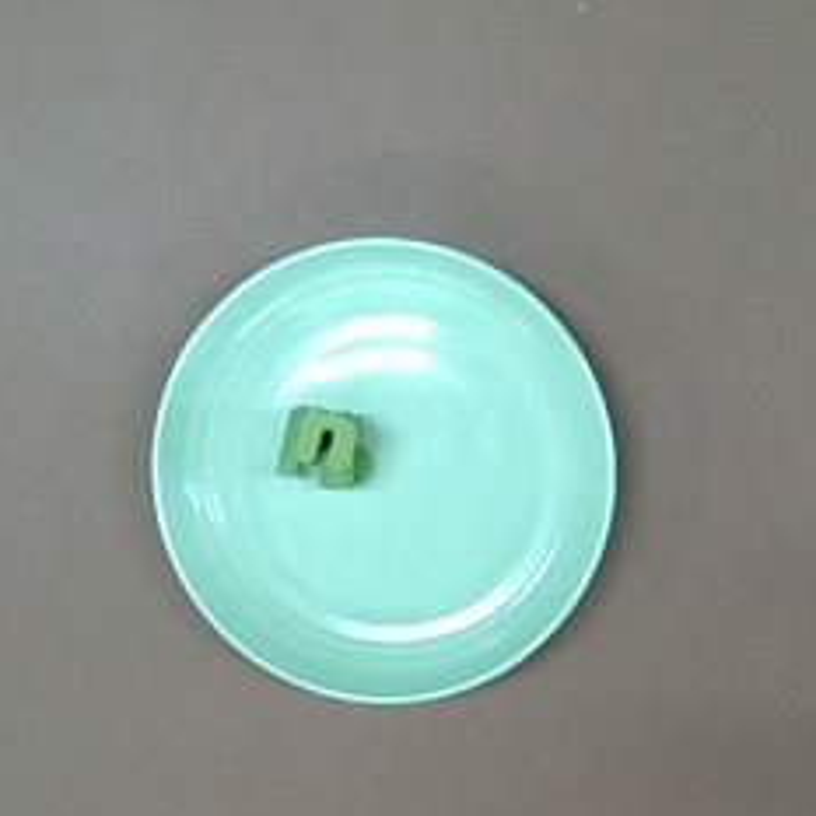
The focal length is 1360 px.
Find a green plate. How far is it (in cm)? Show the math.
Location: (495, 583)
Opposite edges: (152, 471), (618, 471)
Size in pixels = 618 - 152 = 466 px
True size ≈ 20.1 cm
Distance from the camera = focal length · true size / size in pixels = 1360 · 20.1 / 466 = 58.7 cm
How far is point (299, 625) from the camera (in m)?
0.61
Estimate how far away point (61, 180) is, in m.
0.59
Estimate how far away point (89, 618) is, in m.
0.62
